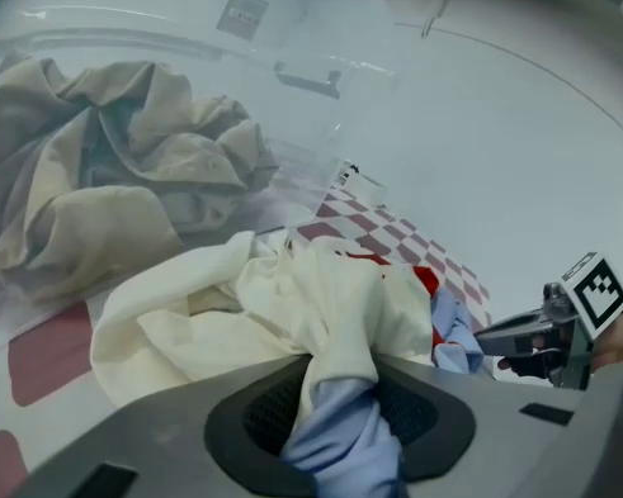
The distance between the lens and the spot at pixel <235, 165> is 23.8 cm.
Relative to the camera, the spot at pixel <272, 167> sits at a depth of 30.5 cm.
The distance between the camera and the spot at pixel <478, 232> comes out to 57.4 cm.
When the spot at pixel <481, 261> and the spot at pixel <183, 109> are compared by camera distance, the farther is the spot at pixel <481, 261>.
The distance between the camera and the spot at pixel <468, 164> comes out to 57.6 cm.
